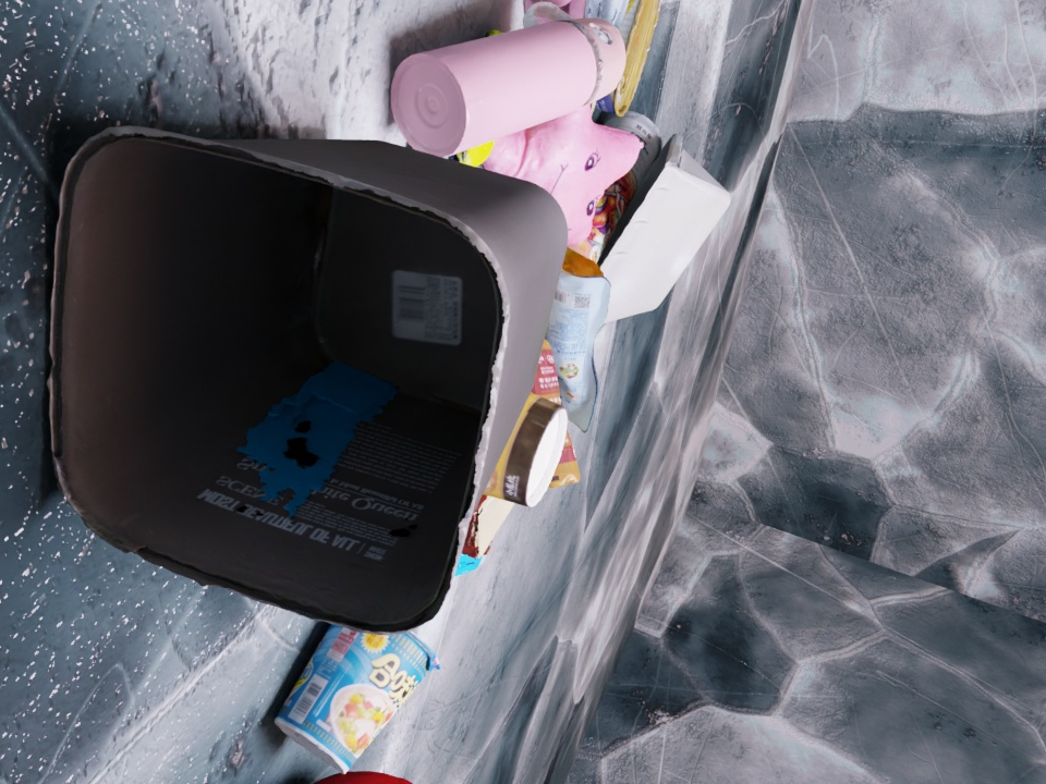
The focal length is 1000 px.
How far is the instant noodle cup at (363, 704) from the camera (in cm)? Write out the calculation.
Endpoints: (410, 632), (309, 750)
True size ≈ 12.4 cm
Size in pixels = sqrt((410 - 309)^2 + (750 - 632)^2) = 155 px
Distance = focal length * true size / size in pixels = 1000 * 12.4 / 155 = 80.0 cm
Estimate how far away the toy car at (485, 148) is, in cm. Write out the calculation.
Endpoints: (501, 31), (462, 164)
True size ≈ 10.4 cm
Size in pixels = sqrt((501 - 462)^2 + (164 - 31)^2) = 139 px
Distance = focal length * true size / size in pixels = 1000 * 10.4 / 139 = 74.8 cm
